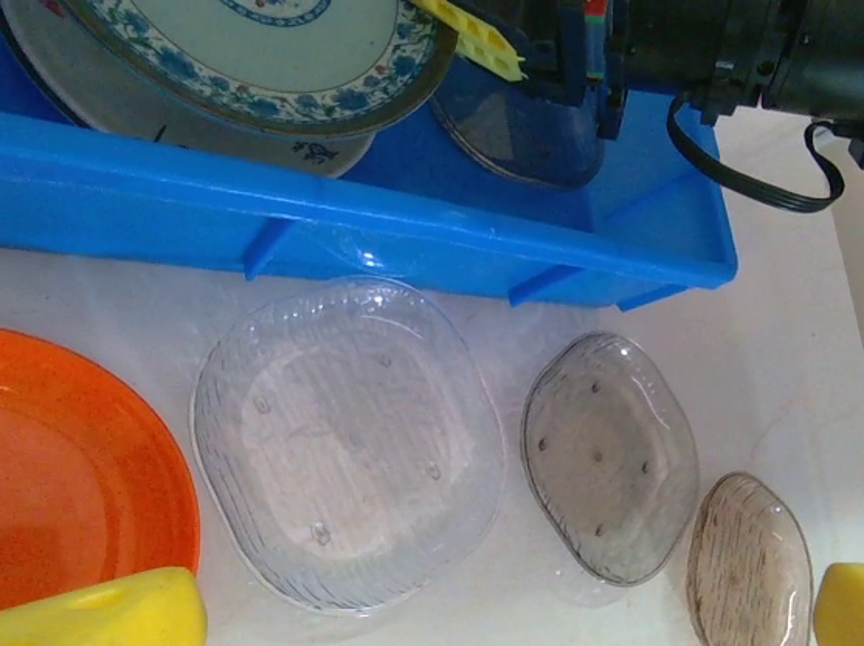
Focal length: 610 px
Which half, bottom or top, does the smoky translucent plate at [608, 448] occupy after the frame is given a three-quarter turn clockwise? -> Top.
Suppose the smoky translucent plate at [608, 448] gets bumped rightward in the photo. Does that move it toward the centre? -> No.
